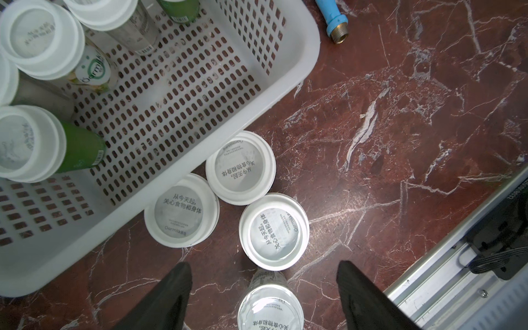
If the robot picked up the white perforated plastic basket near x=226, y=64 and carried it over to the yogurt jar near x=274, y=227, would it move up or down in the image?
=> down
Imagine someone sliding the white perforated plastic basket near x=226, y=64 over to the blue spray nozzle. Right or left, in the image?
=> right
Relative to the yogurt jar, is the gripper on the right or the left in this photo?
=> left
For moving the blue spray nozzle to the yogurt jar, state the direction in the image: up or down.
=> down
